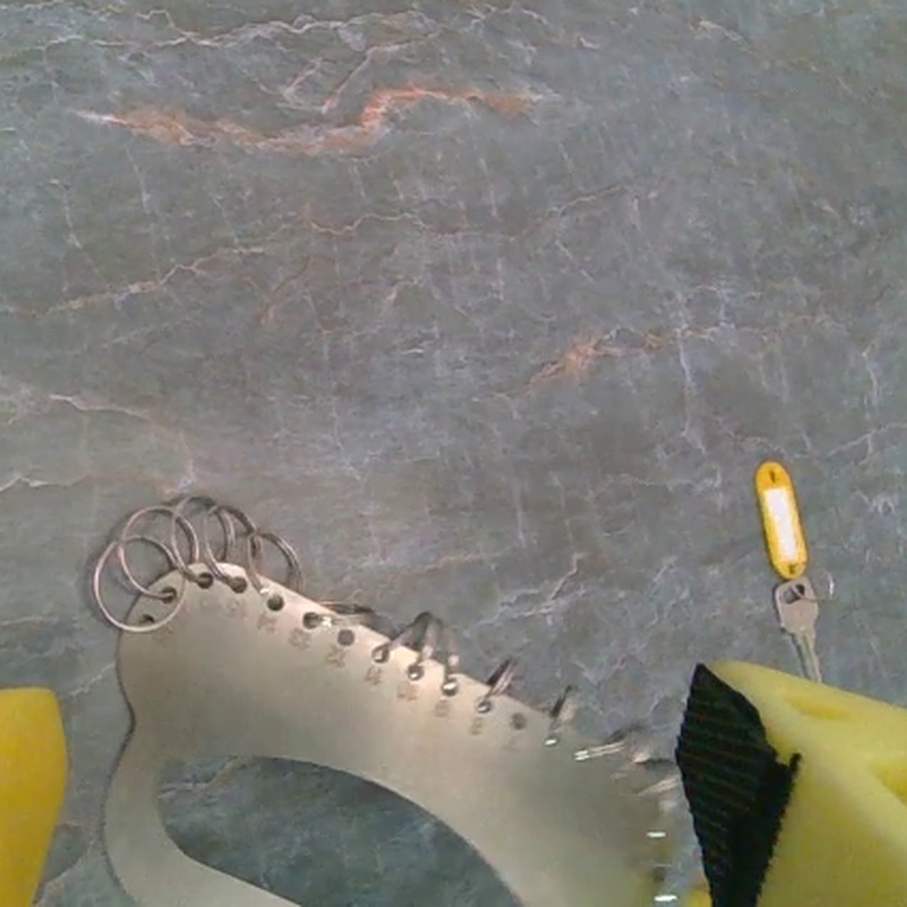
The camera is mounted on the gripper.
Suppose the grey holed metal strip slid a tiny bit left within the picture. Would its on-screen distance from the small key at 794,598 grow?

yes

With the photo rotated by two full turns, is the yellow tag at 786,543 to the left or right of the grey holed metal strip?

right

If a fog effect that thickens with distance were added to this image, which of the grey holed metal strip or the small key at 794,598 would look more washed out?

the small key

